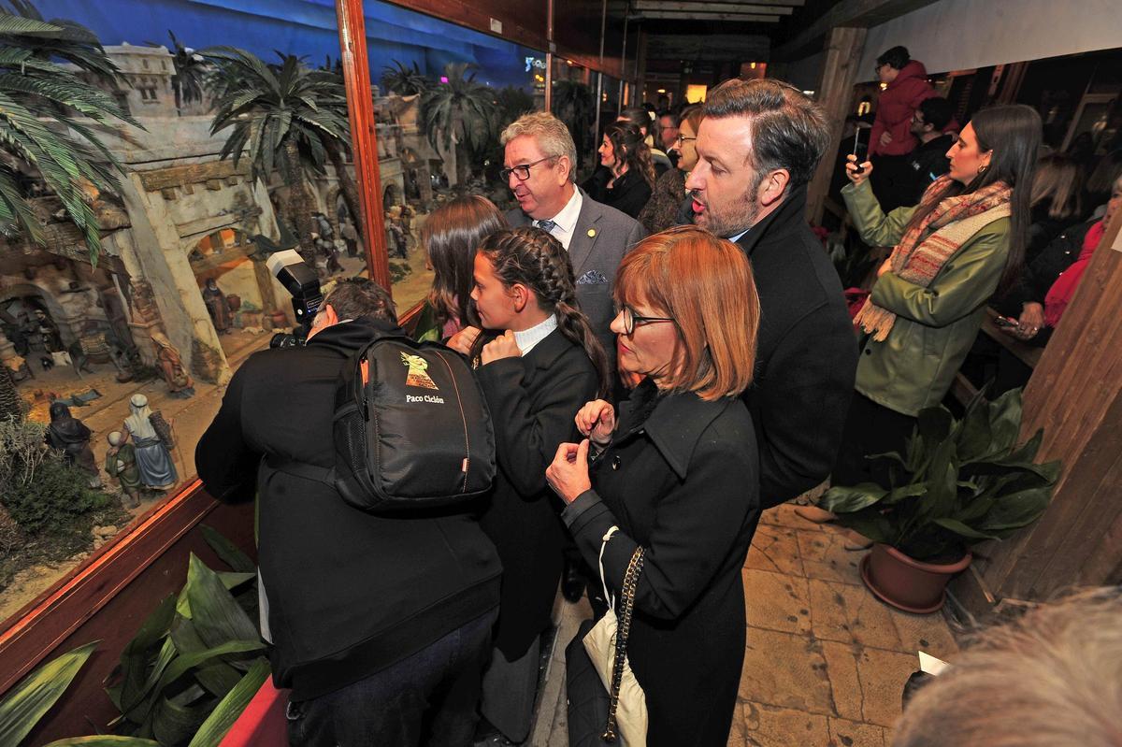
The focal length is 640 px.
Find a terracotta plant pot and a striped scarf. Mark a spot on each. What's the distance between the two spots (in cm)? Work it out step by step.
Terracotta plant pot: at (908, 579), depth ≈ 212.6 cm
Striped scarf: at (936, 242), depth ≈ 198.9 cm
Gap across the image ≈ 109.3 cm
Depth gap = 212.6 - 198.9 = 13.7 cm
Total distance = √(gap across the image² + depth gap²) = √(109.3² + 13.7²) = 110.2 cm
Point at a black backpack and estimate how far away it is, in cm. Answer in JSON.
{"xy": [408, 430], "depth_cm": 110.4}
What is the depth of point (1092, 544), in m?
1.815
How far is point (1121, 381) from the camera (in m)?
1.641
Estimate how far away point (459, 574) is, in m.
1.239
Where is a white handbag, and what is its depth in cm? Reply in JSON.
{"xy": [616, 658], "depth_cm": 120.7}
